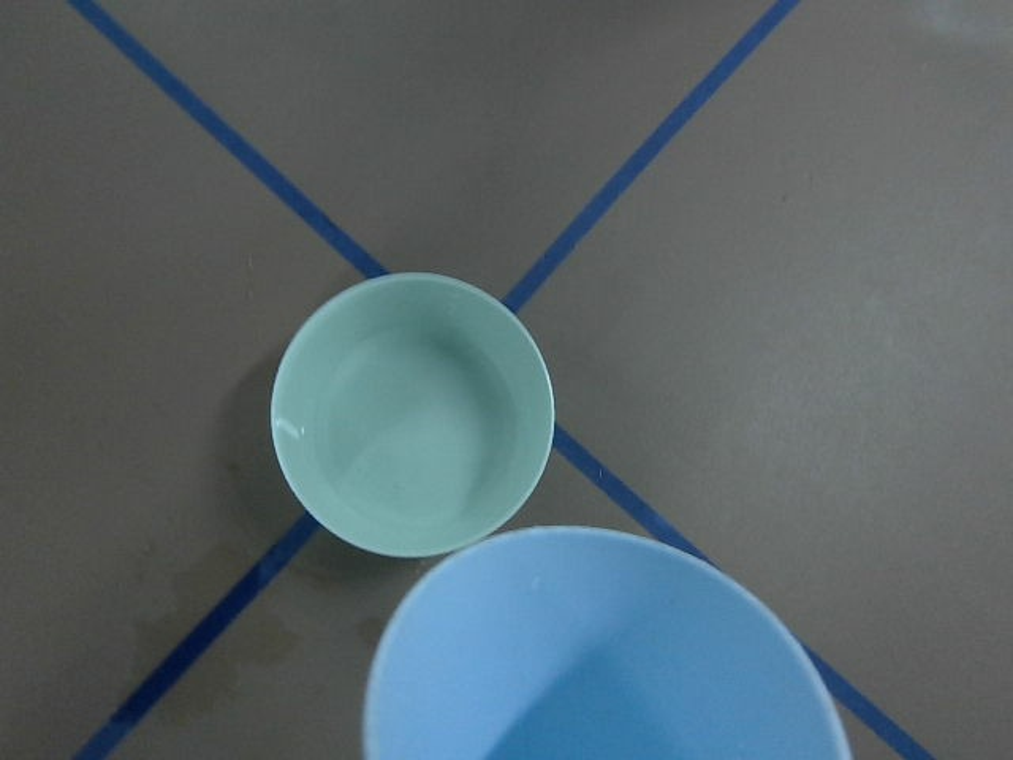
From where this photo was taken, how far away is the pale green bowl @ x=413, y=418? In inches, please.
14.0
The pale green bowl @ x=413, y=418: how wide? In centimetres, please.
12.2
